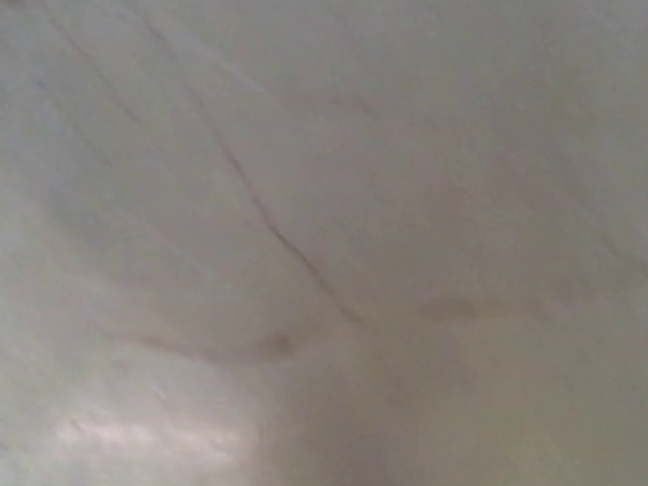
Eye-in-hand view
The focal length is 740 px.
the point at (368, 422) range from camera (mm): 97
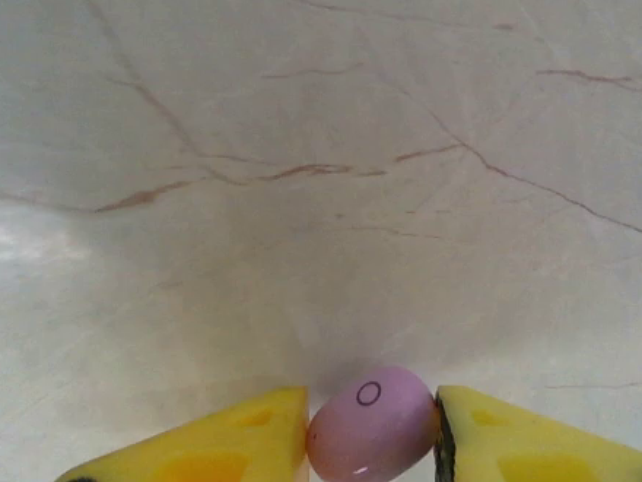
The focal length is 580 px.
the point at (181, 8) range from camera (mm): 68
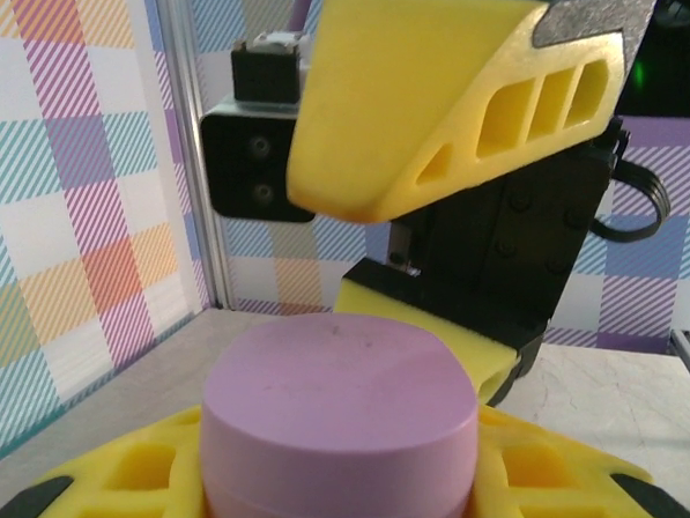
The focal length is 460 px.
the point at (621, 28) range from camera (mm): 73
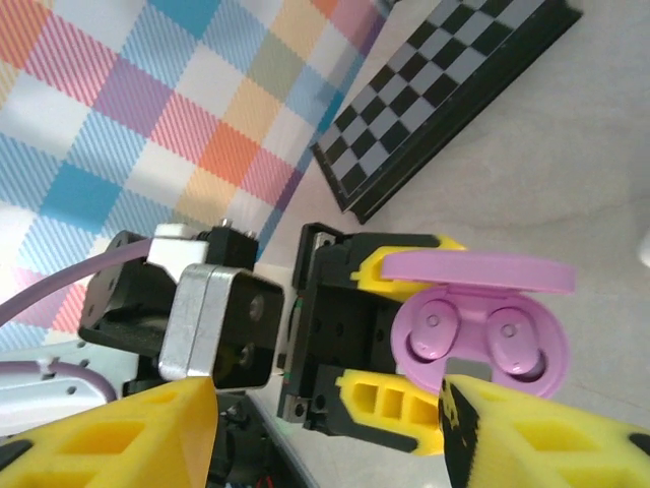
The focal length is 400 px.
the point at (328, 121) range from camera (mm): 804
